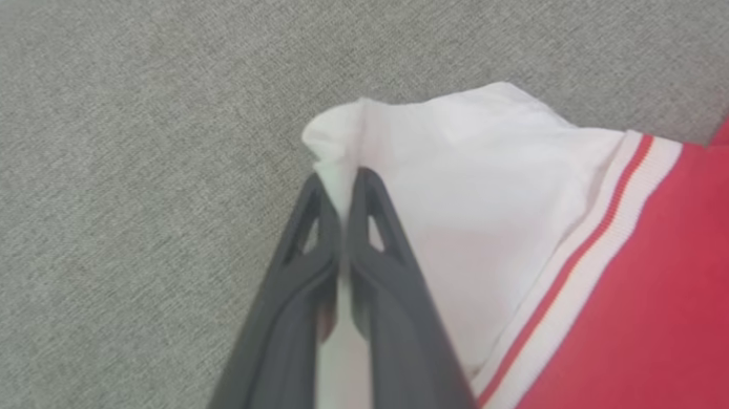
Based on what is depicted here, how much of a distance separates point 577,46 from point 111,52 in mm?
188

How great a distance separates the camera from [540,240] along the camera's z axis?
0.175 meters

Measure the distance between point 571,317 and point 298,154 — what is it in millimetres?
109

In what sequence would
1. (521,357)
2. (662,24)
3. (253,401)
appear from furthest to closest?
(662,24)
(521,357)
(253,401)

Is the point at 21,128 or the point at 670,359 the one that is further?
the point at 21,128

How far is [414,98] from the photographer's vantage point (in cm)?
19.1

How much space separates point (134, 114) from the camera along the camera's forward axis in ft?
0.647

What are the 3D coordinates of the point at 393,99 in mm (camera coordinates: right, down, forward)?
(11, -40, 191)

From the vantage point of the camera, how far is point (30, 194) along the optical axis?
0.632 feet

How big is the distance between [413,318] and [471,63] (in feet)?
0.469

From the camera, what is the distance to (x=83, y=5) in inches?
8.46

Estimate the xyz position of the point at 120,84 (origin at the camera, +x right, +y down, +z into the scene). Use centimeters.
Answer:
(-9.8, -4.8, 20.1)

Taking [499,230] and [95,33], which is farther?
[95,33]

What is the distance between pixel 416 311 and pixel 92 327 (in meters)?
0.148

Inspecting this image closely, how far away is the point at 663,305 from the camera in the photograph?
17.5 centimetres

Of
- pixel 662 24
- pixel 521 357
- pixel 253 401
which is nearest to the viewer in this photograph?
pixel 253 401

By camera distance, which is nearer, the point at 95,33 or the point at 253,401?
the point at 253,401

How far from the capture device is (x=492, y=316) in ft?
0.564

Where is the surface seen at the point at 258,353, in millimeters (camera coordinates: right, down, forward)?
(-14, 20, 70)

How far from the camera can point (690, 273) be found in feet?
0.578

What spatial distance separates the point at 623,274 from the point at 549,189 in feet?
0.125

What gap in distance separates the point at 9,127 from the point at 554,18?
223mm

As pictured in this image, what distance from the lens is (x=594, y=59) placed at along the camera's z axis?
0.192 meters
